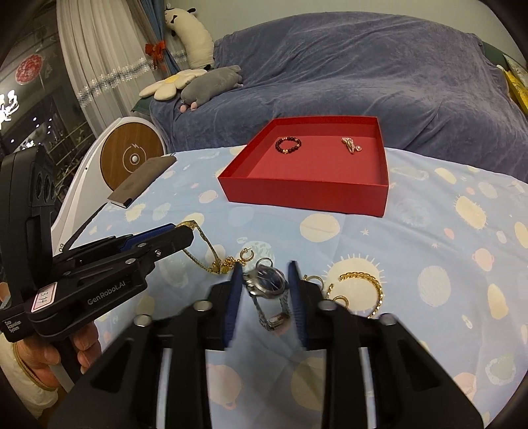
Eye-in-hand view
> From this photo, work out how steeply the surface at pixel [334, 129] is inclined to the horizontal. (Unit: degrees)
roughly 84°
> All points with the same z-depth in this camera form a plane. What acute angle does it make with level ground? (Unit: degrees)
roughly 47°
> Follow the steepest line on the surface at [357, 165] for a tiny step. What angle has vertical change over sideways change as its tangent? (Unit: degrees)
roughly 2°
